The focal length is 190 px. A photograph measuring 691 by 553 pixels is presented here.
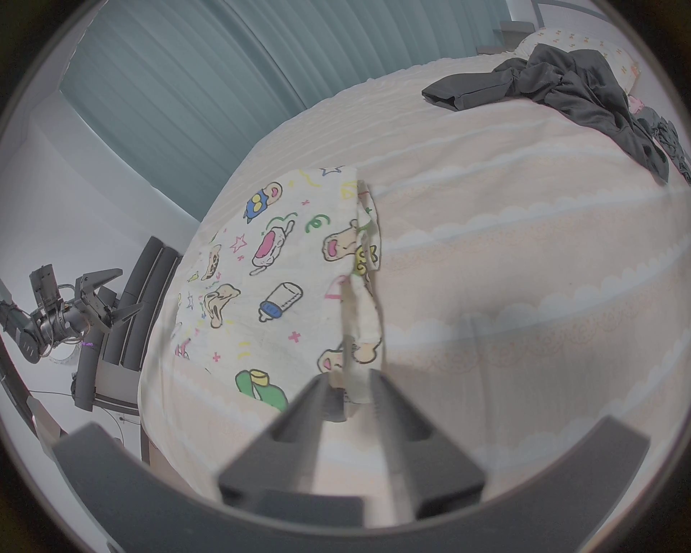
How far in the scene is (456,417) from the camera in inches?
2.95

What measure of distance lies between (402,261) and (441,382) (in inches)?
3.35

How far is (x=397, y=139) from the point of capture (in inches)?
9.21

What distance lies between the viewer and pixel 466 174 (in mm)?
149

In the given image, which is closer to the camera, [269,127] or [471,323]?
[471,323]

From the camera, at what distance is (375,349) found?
108 mm

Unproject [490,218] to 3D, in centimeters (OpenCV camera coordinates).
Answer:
(11.0, -4.4, 11.6)

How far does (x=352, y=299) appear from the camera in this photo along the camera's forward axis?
0.363 ft

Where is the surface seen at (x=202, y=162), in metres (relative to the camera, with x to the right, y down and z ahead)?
(-1.328, -1.056, 1.283)

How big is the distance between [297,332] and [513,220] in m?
0.172

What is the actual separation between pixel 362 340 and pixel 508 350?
8.6cm

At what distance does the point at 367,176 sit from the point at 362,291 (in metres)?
0.169

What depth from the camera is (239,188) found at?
517mm

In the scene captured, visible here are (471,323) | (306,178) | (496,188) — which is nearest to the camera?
(471,323)

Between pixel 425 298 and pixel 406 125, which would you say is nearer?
pixel 425 298

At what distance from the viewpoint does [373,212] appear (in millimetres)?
169

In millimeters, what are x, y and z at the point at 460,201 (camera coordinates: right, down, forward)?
(98, -64, 135)

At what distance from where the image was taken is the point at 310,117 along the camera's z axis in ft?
2.015

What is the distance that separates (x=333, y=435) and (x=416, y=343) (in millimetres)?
80

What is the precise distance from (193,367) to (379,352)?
0.256 m

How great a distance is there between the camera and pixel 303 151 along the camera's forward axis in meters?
0.386

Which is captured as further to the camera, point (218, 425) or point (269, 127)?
point (269, 127)

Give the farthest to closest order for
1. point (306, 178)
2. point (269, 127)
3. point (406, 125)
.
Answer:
1. point (269, 127)
2. point (406, 125)
3. point (306, 178)
